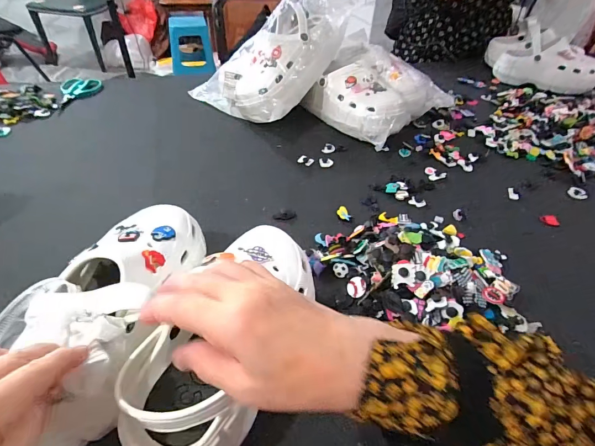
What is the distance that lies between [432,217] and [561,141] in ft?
1.419

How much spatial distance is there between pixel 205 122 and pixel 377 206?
1.370 ft

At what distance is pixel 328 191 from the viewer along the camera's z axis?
1.932 feet

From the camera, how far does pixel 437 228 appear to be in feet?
1.729

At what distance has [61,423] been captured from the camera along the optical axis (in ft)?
0.827

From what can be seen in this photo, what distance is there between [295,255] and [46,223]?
39.6 centimetres

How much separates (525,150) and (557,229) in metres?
0.228

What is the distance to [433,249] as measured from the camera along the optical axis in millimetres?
463

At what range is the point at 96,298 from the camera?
0.939 ft

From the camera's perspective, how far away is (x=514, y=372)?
0.665 ft

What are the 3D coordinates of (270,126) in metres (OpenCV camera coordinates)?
(-0.056, -0.206, 0.731)

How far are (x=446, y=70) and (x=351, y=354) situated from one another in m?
1.258

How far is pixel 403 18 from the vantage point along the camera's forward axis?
1158mm

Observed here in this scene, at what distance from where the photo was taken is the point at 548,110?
0.820 meters

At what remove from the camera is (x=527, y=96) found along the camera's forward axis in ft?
2.941

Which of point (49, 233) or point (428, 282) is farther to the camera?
point (49, 233)

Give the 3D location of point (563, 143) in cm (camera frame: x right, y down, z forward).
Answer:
(56.8, -16.9, 73.1)

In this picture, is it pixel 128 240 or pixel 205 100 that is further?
pixel 205 100

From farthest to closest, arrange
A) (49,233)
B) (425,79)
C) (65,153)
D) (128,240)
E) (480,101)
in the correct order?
(480,101), (425,79), (65,153), (49,233), (128,240)

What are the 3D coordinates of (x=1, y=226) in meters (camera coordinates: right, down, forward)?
(-0.415, 0.004, 0.480)

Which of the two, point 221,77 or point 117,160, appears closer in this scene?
point 117,160

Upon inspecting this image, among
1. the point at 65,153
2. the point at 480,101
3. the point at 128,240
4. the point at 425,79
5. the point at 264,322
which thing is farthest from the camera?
the point at 480,101

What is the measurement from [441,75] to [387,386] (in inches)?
49.73
